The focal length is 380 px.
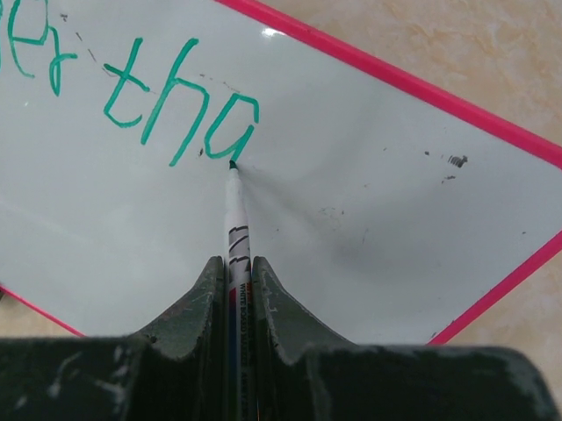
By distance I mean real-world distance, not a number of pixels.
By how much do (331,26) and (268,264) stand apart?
34.6cm

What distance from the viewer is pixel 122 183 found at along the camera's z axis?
0.209 meters

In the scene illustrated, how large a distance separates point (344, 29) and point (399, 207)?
0.296 metres

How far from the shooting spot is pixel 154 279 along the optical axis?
244 millimetres

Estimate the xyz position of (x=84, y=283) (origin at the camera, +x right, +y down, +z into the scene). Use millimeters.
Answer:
(-147, 55, 272)

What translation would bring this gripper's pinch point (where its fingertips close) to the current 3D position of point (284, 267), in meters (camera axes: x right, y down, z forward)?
(0.017, 0.010, 0.058)

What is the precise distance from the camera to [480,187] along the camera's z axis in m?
0.155

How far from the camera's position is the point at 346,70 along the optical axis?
0.147 meters

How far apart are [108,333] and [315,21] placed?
36.0cm

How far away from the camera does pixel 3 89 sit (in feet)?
0.654

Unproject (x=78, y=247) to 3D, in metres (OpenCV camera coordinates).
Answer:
(-0.140, 0.026, 0.252)

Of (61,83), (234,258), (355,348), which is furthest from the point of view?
(61,83)

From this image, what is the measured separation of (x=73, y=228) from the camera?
0.243 m

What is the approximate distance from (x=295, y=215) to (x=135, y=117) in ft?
0.304

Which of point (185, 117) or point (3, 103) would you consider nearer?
point (185, 117)

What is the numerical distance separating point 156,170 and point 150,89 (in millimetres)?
43

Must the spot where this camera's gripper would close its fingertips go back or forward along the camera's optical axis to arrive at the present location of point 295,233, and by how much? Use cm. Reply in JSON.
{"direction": "forward", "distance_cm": 4.4}

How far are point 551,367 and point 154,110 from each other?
419 millimetres

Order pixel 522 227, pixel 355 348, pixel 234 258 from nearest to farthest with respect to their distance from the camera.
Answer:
pixel 355 348, pixel 234 258, pixel 522 227

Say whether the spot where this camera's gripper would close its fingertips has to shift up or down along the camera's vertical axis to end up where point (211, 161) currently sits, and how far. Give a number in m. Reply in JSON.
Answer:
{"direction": "up", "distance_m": 0.045}

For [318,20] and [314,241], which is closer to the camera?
[314,241]

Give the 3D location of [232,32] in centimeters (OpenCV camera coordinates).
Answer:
(-2.0, -7.1, 15.1)

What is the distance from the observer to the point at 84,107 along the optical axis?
18.9 centimetres

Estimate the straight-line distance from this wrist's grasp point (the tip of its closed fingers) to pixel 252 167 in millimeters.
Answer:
53

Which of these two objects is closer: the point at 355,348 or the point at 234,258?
the point at 355,348

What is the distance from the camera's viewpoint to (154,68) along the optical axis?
16.8 centimetres

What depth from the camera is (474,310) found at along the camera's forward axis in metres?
0.184
